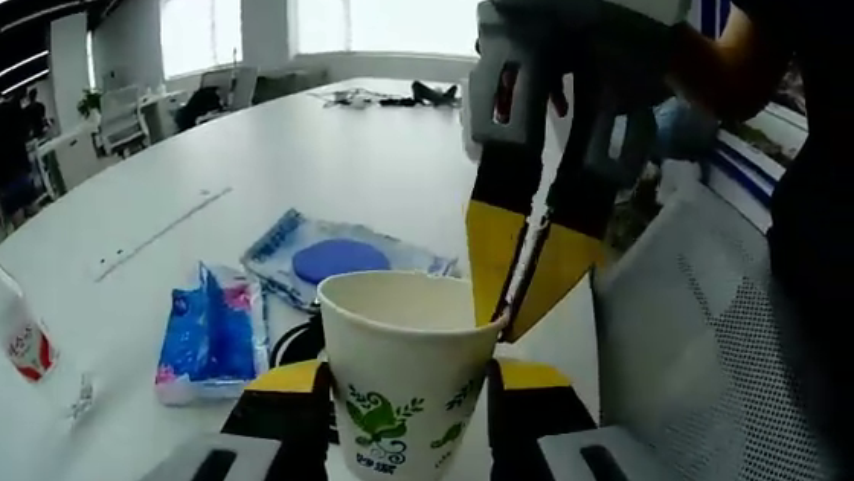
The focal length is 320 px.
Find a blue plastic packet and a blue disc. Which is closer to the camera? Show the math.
Blue plastic packet: pixel (215, 344), depth ≈ 21.6 cm
Blue disc: pixel (333, 257), depth ≈ 33.5 cm
Comparison: 21.6 < 33.5
Closer: blue plastic packet
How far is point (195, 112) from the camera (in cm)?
210.1
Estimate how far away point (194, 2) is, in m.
2.512
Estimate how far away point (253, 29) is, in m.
2.474
